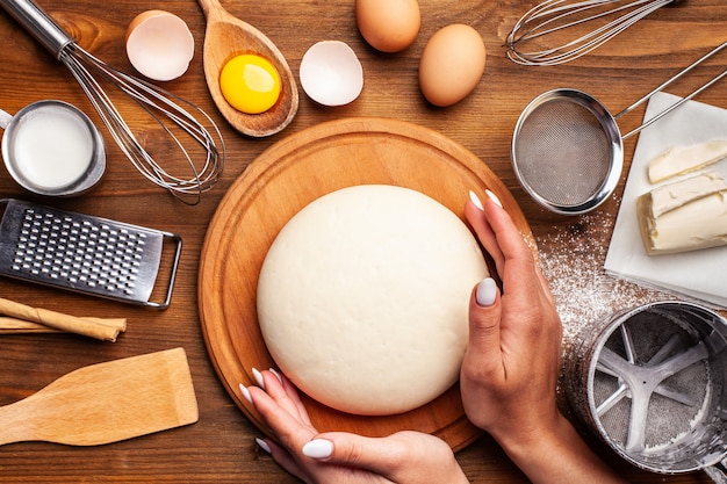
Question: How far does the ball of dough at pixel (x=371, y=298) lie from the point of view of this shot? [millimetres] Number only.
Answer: 602

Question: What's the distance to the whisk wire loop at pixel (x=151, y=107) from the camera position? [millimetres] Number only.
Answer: 663

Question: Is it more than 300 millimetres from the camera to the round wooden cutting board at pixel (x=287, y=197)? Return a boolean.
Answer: True

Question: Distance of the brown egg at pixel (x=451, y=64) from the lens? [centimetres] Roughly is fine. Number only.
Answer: 63

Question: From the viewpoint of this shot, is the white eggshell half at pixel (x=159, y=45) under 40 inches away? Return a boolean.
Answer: True

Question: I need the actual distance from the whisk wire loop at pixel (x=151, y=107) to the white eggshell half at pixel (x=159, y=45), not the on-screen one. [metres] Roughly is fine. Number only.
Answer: 0.04

